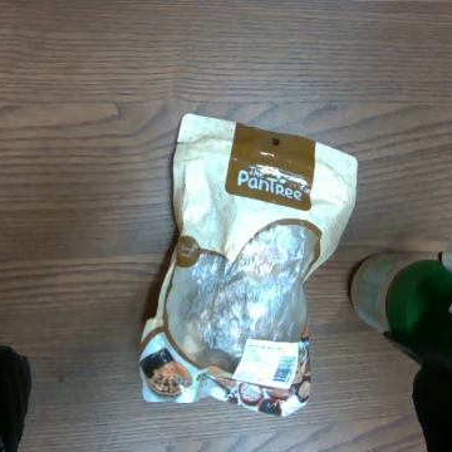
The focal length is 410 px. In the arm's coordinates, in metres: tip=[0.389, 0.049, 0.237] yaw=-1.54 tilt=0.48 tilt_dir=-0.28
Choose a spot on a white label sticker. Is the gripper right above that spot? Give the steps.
White label sticker: pixel (269, 363)
Spot straight below the gripper: (173, 270)
Gap right in the picture ≈ 0.073 m
Gap up in the picture ≈ -0.071 m
Picture right, in the arm's axes = (cos(yaw), sin(yaw)) = (cos(-1.54), sin(-1.54)) = (0.031, -1.000)
Picture up, in the arm's axes = (-sin(yaw), cos(yaw)) = (1.000, 0.031)
Move = gap right × picture right + gap up × picture up = 0.073 × (0.031, -1.000) + (-0.071) × (1.000, 0.031) = (-0.069, -0.075) m
Target = tip + move = (0.389, 0.049) + (-0.069, -0.075) = (0.320, -0.026) m
Distance to move = √((-0.069)² + (-0.075)²) = 0.102 m
Lined up (within 0.02 m)? 0.102 ≥ 0.02, so no
